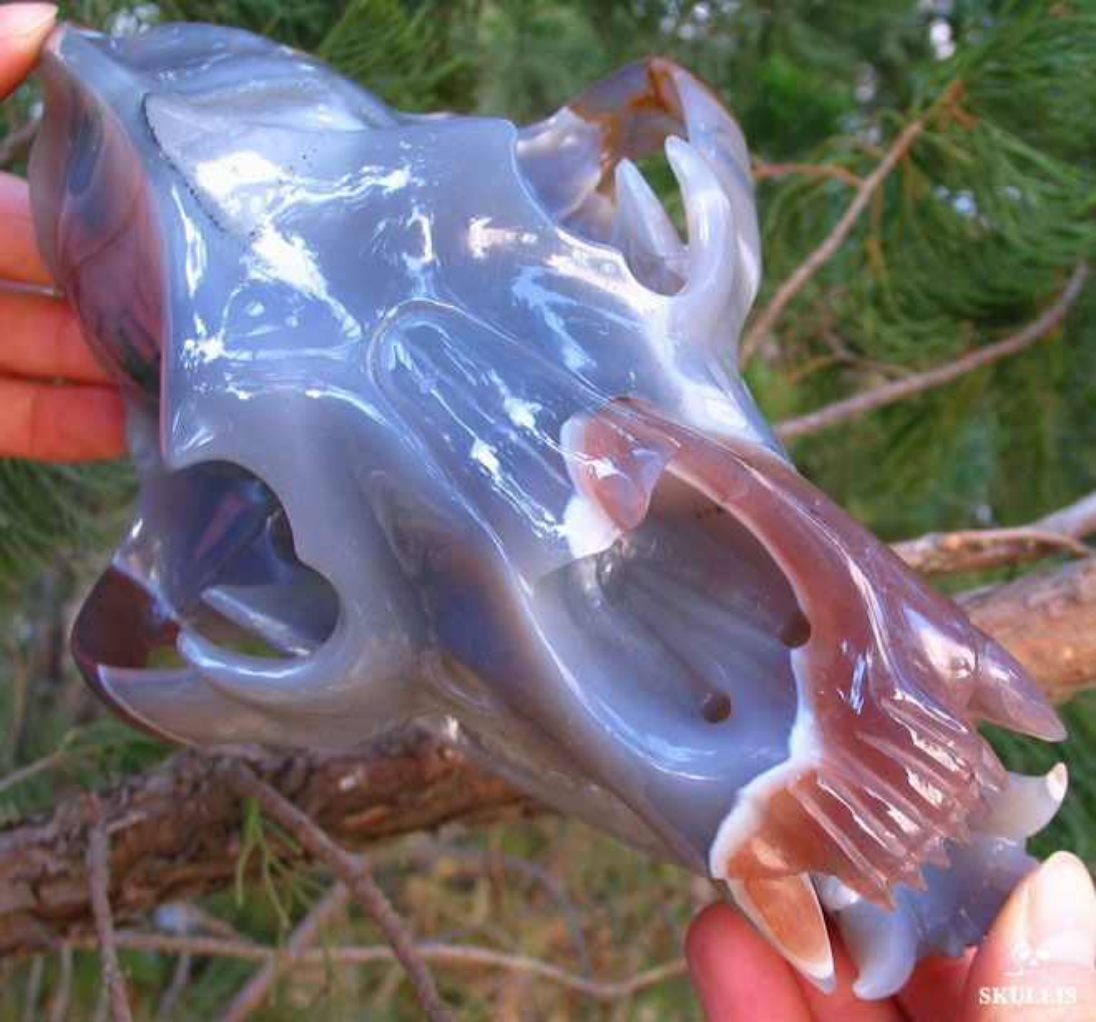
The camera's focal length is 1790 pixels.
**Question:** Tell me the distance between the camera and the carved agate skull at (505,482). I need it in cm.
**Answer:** Relative to the camera, the carved agate skull at (505,482) sits at a depth of 20.9cm.

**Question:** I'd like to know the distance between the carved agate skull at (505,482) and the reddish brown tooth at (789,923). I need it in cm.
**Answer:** The reddish brown tooth at (789,923) lies at a distance from the carved agate skull at (505,482) of about 6.4cm.

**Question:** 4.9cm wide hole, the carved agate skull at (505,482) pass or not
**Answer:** nope

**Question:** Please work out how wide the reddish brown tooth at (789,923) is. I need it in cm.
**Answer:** A grasp on the reddish brown tooth at (789,923) requires a jaw opening of about 0.8cm.

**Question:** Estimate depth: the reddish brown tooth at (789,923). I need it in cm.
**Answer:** In this image, the depth of the reddish brown tooth at (789,923) is roughly 21.9cm.

